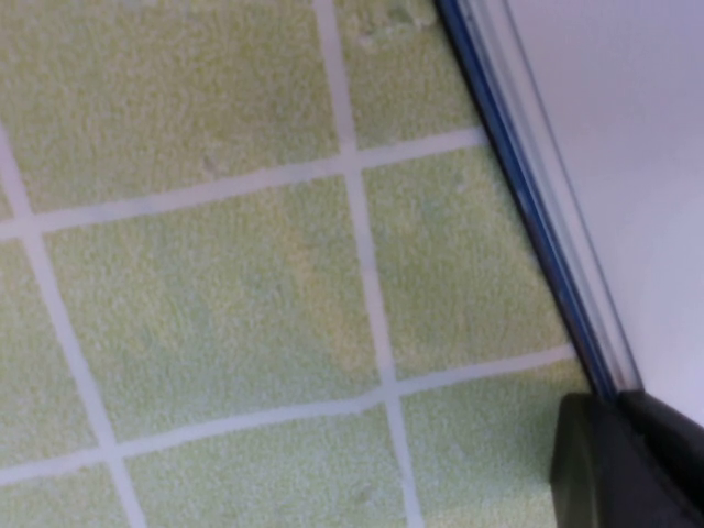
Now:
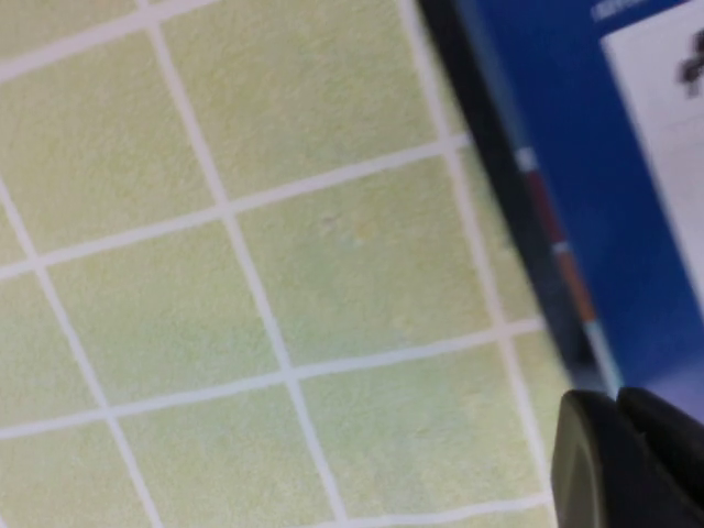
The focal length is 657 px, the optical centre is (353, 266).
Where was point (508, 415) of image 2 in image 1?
[356, 280]
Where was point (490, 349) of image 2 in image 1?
[337, 186]
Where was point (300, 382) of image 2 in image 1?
[48, 232]
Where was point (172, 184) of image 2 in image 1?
out of view
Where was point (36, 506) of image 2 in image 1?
out of view
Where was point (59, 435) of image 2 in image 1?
out of view
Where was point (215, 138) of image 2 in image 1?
out of view
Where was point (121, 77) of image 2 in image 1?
out of view
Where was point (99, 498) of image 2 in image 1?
out of view
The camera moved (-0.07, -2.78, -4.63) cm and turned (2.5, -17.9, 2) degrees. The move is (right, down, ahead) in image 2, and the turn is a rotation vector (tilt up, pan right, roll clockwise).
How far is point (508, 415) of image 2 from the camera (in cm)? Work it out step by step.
Same point in image 1: (356, 280)
Lens distortion: small
Corrected for the turn = (356, 280) rotated by (-2.5, 17.9, -2) degrees = (570, 307)
Shift in y = 307 − 415 = -108 px
Pixels from centre = 307 − 266 = 41 px
Depth = (focal length × move down − pixels from centre × move ahead) ÷ shift = (657 × (-2.78) − 41 × (-4.63)) ÷ (-108) = (-1826.46 − (-189.83)) ÷ (-108) = -1636.63 ÷ (-108) = 15.2 cm
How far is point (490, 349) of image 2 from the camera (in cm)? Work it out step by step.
Same point in image 1: (337, 186)
Lens distortion: small
Corrected for the turn = (337, 186) rotated by (-2.5, 17.9, -2) degrees = (545, 209)
Shift in y = 209 − 349 = -140 px
Pixels from centre = 209 − 266 = -57 px
Depth = (focal length × move down − pixels from centre × move ahead) ÷ shift = (657 × (-2.78) − (-57) × (-4.63)) ÷ (-140) = (-1826.46 − 263.91) ÷ (-140) = -2090.37 ÷ (-140) = 14.9 cm
